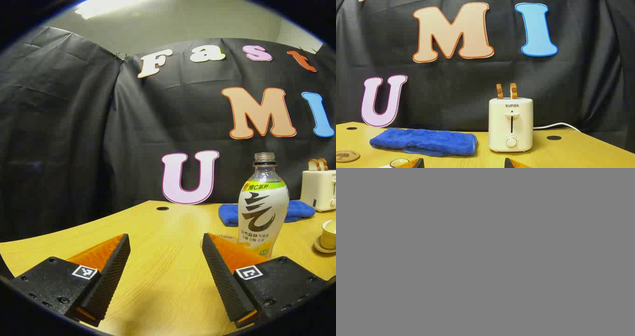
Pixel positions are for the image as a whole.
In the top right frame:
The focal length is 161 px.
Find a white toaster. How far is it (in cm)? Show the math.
Position in the image: (510, 122)
Opposite edges: (488, 124), (532, 124)
Apparent size = 532 - 488 = 44 px
Actual size: about 12.3 cm
Depth = focal length * actual size / apparent size = 161 * 12.3 / 44 = 45.0 cm
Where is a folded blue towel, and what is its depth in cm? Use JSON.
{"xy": [425, 141], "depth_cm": 43.0}
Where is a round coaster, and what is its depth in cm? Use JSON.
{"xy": [343, 156], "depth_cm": 30.8}
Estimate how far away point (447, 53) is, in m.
0.693
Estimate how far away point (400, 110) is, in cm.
77.7
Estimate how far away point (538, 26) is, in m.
0.619
